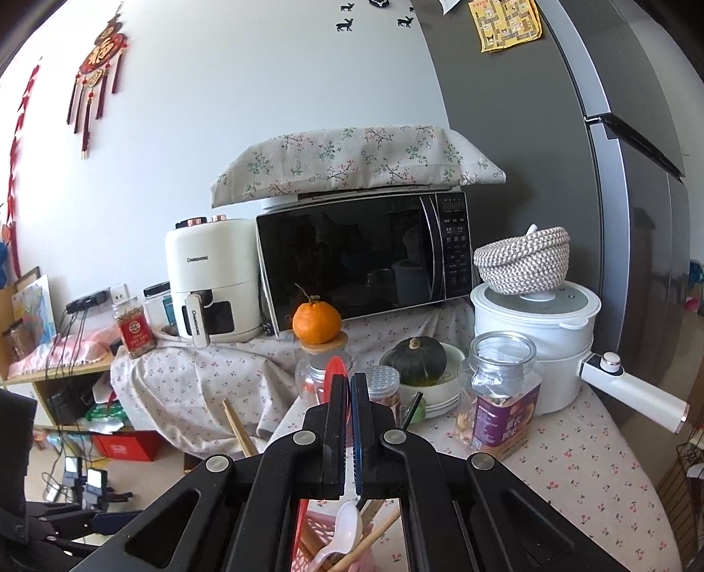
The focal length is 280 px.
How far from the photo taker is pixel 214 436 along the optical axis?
1.837 feet

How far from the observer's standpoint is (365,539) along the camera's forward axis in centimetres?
12.7

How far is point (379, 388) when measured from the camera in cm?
33.8

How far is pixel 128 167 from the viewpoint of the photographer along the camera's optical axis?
2.284 feet

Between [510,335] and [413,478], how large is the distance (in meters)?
0.33

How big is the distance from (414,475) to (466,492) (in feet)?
0.06

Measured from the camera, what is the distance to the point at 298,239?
1.738ft

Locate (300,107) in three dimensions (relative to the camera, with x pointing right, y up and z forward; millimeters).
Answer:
(-163, 583, 769)

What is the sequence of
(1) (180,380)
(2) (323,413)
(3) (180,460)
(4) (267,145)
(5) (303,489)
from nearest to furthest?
(5) (303,489), (2) (323,413), (4) (267,145), (1) (180,380), (3) (180,460)

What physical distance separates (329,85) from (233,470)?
3.312ft

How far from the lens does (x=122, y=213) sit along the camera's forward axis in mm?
723

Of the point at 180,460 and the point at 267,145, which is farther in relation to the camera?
the point at 180,460

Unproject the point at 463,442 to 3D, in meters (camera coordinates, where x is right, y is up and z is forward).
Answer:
(0.161, -0.220, 0.333)

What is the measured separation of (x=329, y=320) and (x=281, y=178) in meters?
0.27

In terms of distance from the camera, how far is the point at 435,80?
799 mm

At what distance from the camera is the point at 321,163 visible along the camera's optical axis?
1.617ft

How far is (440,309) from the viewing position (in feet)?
2.19

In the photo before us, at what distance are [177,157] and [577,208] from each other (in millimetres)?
1114

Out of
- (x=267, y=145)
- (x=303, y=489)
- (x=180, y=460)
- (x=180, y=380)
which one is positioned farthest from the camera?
(x=180, y=460)

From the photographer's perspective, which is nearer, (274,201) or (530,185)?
(274,201)

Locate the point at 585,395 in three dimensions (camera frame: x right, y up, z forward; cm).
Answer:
(42.5, -18.6, 34.7)

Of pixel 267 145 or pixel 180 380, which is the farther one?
pixel 180 380

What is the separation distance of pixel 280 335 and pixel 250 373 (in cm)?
11.7
